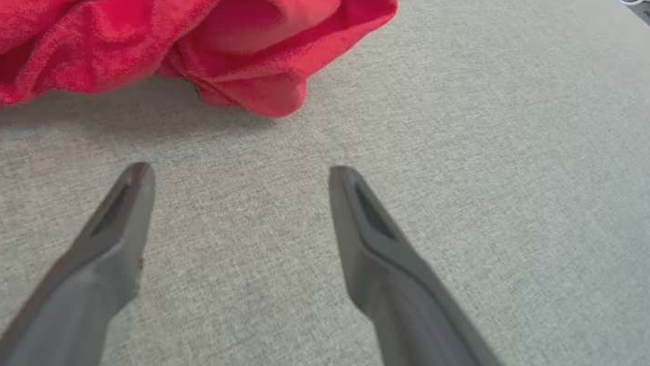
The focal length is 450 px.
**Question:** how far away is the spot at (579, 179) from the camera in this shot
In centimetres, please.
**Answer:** 31.9 centimetres

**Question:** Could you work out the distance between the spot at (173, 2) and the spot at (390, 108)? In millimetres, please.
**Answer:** 156 millimetres

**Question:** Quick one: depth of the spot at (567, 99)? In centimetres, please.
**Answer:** 38.4 centimetres

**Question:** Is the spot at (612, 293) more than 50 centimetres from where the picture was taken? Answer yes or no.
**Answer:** no

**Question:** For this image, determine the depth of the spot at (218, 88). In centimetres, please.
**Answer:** 16.5 centimetres

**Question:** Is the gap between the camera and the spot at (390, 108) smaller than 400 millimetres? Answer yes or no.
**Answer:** yes

